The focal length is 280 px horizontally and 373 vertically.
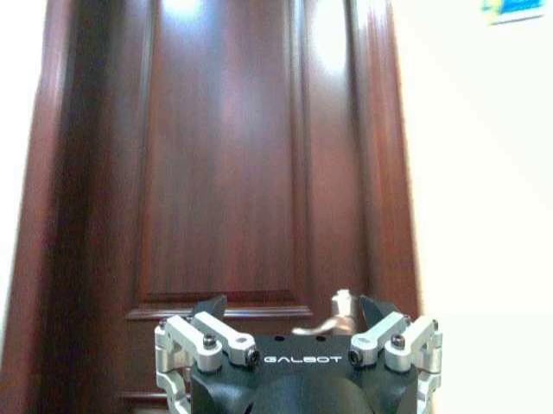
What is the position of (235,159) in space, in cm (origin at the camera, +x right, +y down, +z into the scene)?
(-10.7, -9.8, 67.7)

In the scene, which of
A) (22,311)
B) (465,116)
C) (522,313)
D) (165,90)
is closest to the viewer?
(522,313)

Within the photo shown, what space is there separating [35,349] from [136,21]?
2.219ft

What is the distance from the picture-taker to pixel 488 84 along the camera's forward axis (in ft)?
1.65

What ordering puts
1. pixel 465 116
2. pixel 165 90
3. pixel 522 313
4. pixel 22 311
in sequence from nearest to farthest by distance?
1. pixel 522 313
2. pixel 465 116
3. pixel 22 311
4. pixel 165 90

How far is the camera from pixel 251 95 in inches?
27.53

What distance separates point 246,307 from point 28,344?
445 mm

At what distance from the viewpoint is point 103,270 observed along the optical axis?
2.235 feet

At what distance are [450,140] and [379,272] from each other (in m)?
0.22

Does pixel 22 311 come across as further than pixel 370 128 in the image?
Yes

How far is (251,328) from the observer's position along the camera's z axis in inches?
23.47

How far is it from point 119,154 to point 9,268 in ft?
0.99

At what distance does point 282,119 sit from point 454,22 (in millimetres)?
376

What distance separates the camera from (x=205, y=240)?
0.66 metres

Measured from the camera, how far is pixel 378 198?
1.605ft

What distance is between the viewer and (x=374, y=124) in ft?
1.68

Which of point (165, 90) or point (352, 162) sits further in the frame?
point (165, 90)

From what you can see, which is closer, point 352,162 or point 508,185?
point 508,185

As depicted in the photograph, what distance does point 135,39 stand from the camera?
2.591 ft

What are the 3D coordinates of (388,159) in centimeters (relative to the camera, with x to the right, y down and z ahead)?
(19.4, -7.1, 49.6)

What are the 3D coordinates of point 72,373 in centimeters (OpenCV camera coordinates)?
(-46.8, 27.1, 62.0)

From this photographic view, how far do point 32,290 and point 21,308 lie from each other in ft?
0.11

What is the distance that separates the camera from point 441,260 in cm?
46.6
